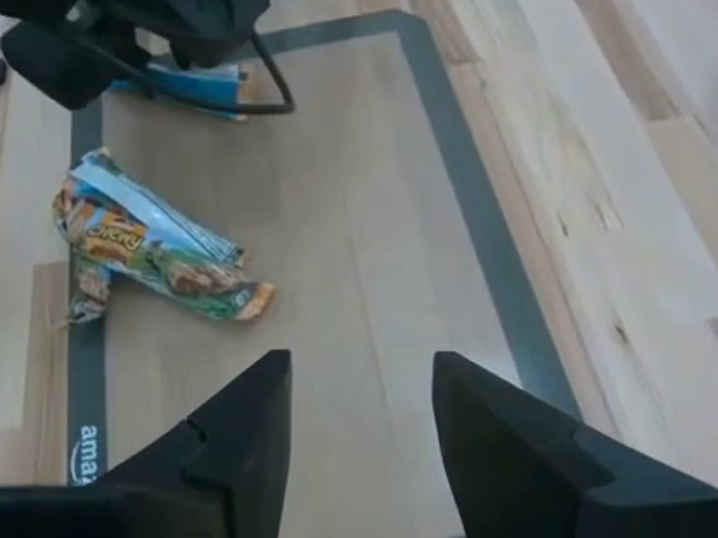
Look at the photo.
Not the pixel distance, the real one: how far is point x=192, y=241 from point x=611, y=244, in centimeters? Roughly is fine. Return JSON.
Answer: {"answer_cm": 27}
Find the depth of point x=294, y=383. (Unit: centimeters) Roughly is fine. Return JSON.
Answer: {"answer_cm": 34}
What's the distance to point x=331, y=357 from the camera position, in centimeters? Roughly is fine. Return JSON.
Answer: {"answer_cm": 34}
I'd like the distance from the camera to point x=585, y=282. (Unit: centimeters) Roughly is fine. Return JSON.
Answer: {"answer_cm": 36}
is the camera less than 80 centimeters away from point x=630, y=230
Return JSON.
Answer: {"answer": true}
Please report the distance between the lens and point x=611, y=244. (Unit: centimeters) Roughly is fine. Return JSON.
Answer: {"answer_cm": 38}
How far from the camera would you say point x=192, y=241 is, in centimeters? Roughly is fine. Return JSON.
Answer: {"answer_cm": 35}
